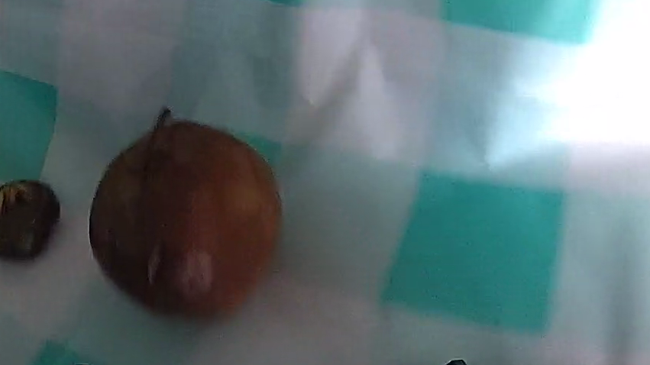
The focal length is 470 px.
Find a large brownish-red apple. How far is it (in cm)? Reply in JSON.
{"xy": [184, 217], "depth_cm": 12.8}
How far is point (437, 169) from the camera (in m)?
0.164
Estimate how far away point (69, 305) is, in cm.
17.1
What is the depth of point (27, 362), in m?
0.154
